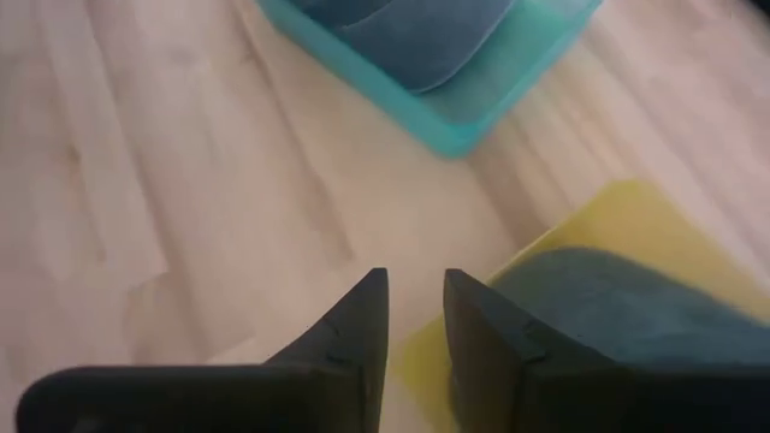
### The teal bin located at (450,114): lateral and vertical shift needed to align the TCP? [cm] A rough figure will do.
4 to the right / 2 up

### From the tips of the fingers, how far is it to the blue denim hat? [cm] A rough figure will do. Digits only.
28

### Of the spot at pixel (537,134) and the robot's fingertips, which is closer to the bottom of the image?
the robot's fingertips

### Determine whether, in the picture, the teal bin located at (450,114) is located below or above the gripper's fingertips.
above

